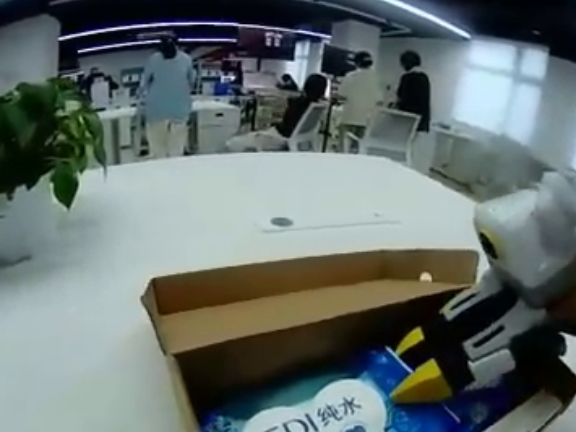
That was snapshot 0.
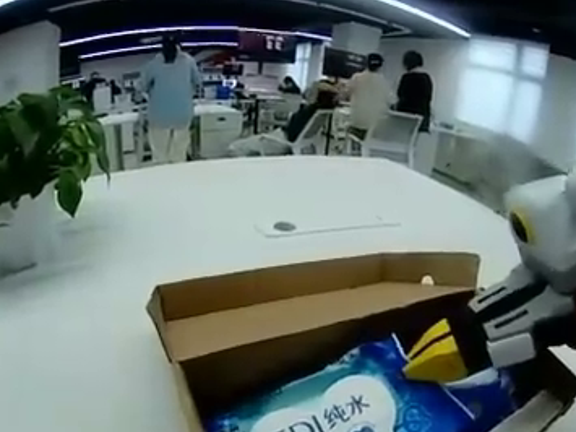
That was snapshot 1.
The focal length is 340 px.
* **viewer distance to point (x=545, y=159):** 3.5 metres.
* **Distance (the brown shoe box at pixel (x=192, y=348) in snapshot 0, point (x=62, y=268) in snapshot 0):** 0.4 metres.
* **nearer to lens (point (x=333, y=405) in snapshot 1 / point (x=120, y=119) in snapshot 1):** Point (x=333, y=405) in snapshot 1.
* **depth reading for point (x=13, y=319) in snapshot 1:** 0.3 metres.
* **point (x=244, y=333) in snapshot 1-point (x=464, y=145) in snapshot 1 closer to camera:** Point (x=244, y=333) in snapshot 1.
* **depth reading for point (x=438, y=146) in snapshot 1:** 4.5 metres.
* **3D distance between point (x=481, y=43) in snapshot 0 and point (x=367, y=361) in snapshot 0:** 5.7 metres.
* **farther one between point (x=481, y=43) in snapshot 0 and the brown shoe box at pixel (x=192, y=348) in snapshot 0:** Point (x=481, y=43) in snapshot 0.
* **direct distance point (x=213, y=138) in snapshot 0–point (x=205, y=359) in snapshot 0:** 3.0 metres.
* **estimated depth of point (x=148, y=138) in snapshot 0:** 2.6 metres.
